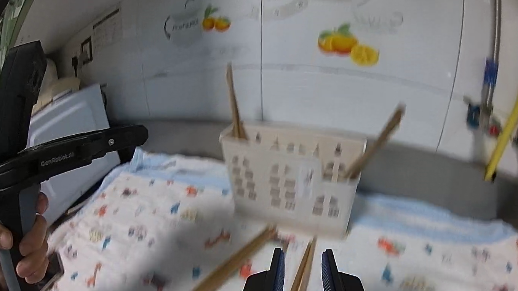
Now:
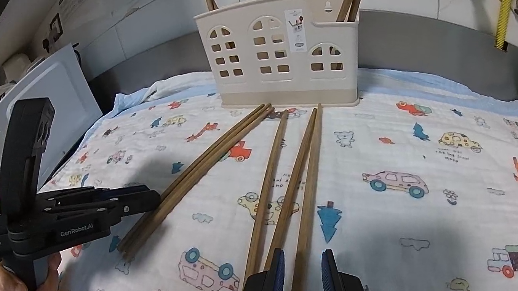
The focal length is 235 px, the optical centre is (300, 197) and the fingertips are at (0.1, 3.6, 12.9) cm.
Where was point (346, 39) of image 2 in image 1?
[345, 194]
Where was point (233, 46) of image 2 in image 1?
[251, 175]
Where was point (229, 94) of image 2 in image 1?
[241, 205]
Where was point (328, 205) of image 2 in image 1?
out of view
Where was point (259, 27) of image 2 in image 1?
[276, 169]
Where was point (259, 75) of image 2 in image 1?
[269, 204]
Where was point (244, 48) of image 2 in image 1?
[261, 181]
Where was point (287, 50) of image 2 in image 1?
[296, 193]
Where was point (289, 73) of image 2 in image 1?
[294, 210]
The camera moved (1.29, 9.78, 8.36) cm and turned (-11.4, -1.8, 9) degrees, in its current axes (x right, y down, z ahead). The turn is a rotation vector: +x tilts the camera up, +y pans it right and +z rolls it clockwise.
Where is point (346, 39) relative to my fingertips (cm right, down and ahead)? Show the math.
In image 1: (345, 194)
Lens distortion: too large to triangulate
Depth by eye: about 20.6 cm
Right of the camera: about 5.0 cm
Down from the camera: about -16.9 cm
Offset = (right, down, depth) - fingertips = (5.0, -16.9, 20.6) - (0.1, 3.6, 12.9) = (4.9, -20.5, 7.7) cm
If I closed now, would that point be between the fingertips? no
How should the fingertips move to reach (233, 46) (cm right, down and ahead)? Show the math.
In image 1: (251, 175)
Lens distortion: too large to triangulate
Depth by eye: about 23.0 cm
Right of the camera: about -8.0 cm
Down from the camera: about -18.1 cm
Offset = (right, down, depth) - fingertips = (-8.0, -18.1, 23.0) - (0.1, 3.6, 12.9) = (-8.1, -21.7, 10.1) cm
If I closed now, would that point be between the fingertips? no
